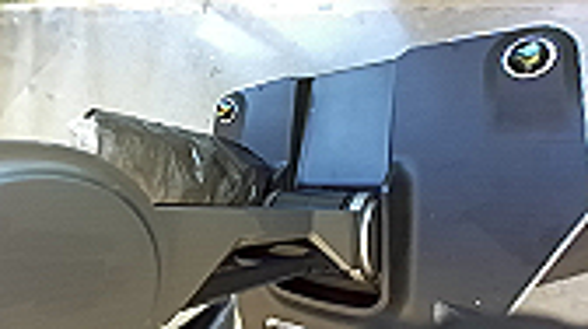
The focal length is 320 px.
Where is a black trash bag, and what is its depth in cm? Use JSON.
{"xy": [190, 169], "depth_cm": 41.7}
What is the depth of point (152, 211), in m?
0.184
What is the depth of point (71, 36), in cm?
180.6
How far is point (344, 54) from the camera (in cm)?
83.6
